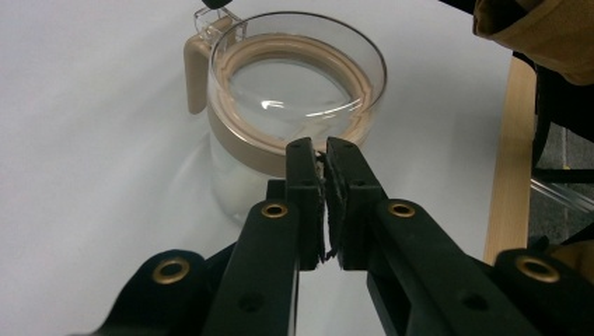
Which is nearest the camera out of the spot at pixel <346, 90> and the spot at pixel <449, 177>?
the spot at pixel <346, 90>
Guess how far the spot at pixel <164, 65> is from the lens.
about 261 millimetres
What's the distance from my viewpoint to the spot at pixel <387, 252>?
about 66 millimetres
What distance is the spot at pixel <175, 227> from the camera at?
about 190 millimetres
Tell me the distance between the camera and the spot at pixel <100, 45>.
about 258 millimetres
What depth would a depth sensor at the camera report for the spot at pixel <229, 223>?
about 198 millimetres
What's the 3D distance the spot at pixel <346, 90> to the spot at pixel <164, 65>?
about 180 millimetres
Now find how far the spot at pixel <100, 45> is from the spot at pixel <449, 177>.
about 318 millimetres
